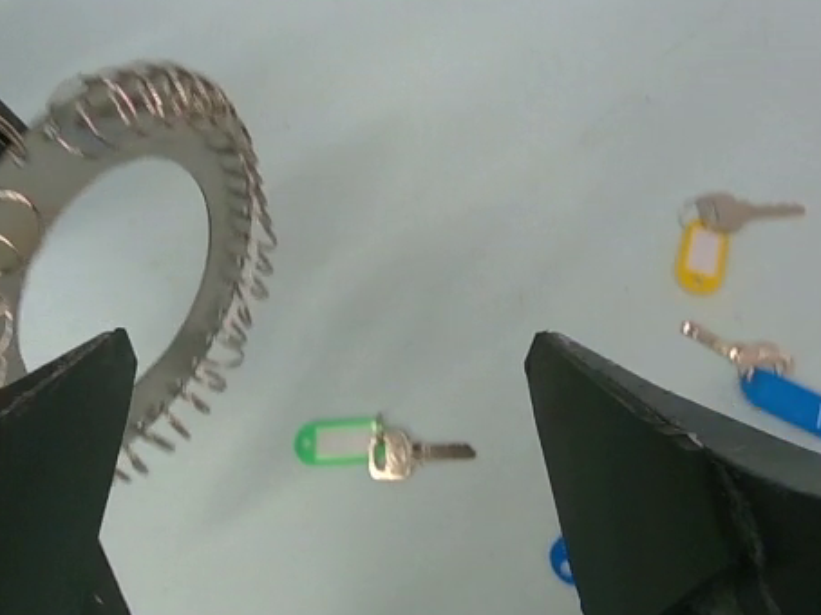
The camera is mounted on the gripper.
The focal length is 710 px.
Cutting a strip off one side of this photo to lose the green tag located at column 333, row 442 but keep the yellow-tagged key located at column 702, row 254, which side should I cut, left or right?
left
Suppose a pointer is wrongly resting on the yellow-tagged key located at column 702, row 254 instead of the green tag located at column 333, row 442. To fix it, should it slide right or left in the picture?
left
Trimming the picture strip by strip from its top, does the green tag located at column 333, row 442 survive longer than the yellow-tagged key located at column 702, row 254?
yes
